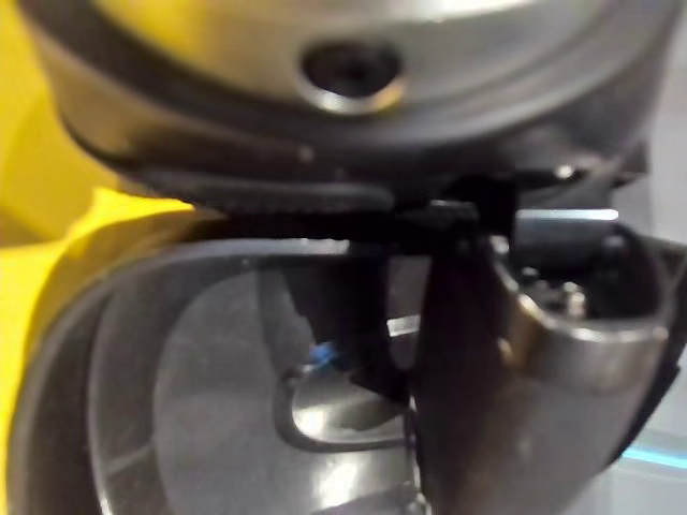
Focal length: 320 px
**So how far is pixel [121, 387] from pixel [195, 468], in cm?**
They're about 3.7 cm apart.

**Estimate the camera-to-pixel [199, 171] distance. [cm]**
Around 5.9 cm.

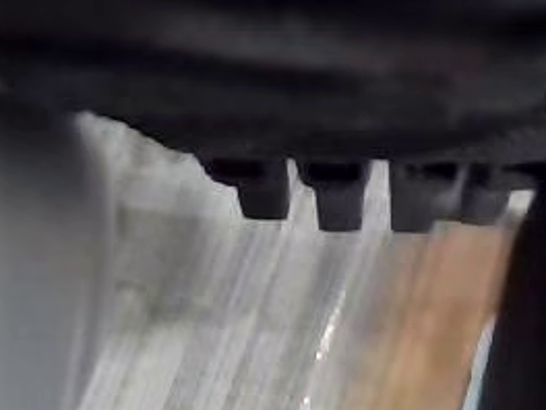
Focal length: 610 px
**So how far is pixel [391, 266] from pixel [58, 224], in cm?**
They're about 70.0 cm apart.

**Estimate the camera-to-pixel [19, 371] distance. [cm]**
Around 9.2 cm.

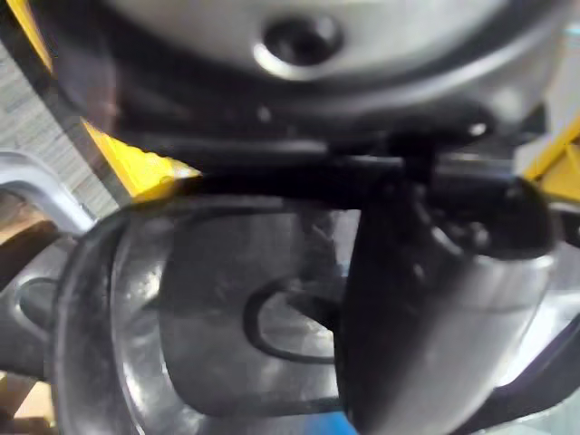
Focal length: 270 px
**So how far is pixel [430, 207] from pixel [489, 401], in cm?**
They're about 17.2 cm apart.

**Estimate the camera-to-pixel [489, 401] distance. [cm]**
Around 15.8 cm.

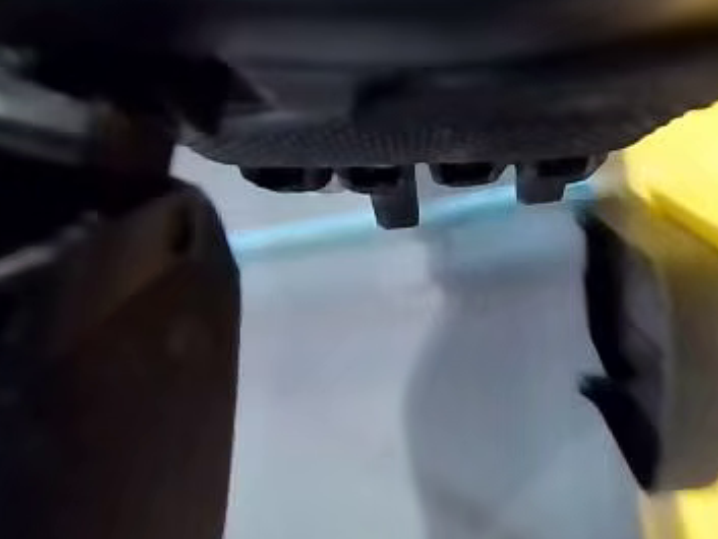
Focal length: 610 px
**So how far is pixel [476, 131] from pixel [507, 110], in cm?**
They're about 0.5 cm apart.

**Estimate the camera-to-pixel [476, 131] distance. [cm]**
Around 6.9 cm.

